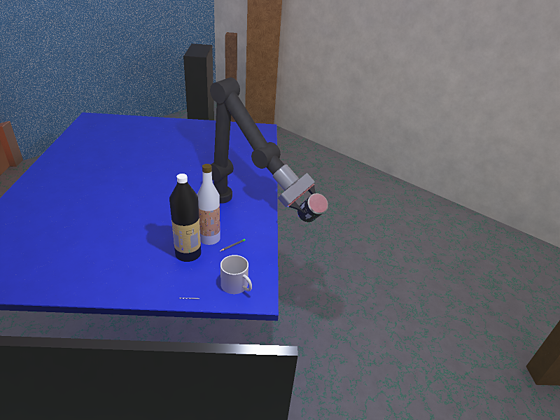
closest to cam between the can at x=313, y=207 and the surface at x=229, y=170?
the can at x=313, y=207
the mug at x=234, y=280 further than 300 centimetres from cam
no
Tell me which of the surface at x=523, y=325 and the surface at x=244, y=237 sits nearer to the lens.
the surface at x=244, y=237
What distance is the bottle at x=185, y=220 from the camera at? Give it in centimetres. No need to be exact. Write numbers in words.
one hundred twenty-seven centimetres
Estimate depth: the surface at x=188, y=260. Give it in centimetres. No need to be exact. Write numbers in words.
one hundred thirty-seven centimetres
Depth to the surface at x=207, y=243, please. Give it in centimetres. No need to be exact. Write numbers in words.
one hundred forty-five centimetres
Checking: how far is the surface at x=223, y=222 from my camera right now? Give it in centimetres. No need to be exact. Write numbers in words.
one hundred fifty-six centimetres
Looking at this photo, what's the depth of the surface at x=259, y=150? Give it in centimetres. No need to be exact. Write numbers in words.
one hundred thirty-nine centimetres
